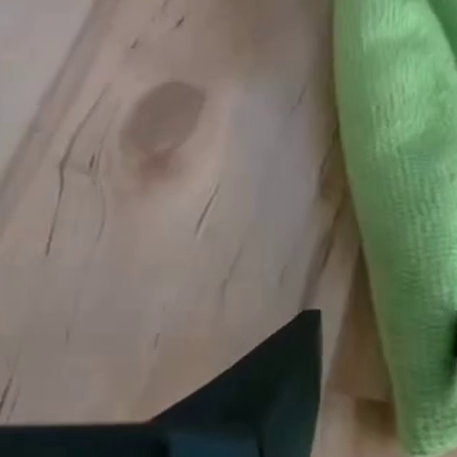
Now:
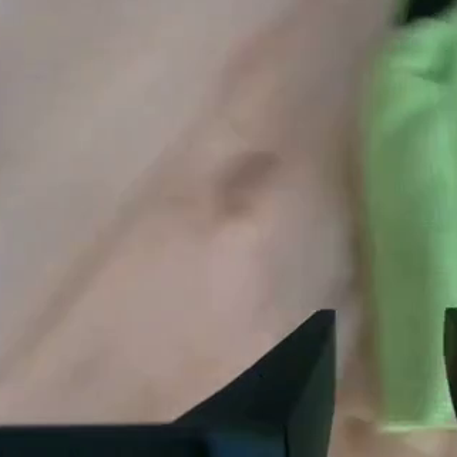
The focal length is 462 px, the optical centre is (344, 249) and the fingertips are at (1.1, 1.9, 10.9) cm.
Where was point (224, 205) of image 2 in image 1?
[148, 162]
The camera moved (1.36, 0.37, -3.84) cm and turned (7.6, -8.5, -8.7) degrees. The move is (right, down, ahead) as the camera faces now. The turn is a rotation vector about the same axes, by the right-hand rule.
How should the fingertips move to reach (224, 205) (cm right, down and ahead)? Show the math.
Same point in image 1: (148, 162)
Lens distortion: small
Without the rotation = (148, 162) rotated by (-7.6, 8.5, 8.7) degrees = (237, 205)
Shift in x = 237 - 224 = 13 px
Pixels from centre = 237 - 344 = -107 px
Depth = (focal length * move right - pixels from centre * move ahead) / shift = (462 * 1.36 - (-107) * (-3.84)) / 13 = (628.32 - 410.88) / 13 = 217.44 / 13 = 16.7 cm
Right of the camera = (x - centre x) * depth / focal length = (224 - 344) * 16.7 / 462 = -4.3 cm
Down from the camera = (y - centre y) * depth / focal length = (205 - 249) * 16.7 / 462 = -1.6 cm
From the fingertips = (right, down, depth) - fingertips = (-4.3, -1.6, 16.7) - (1.1, 1.9, 10.9) = (-5.4, -3.5, 5.8) cm
Between the fingers? no
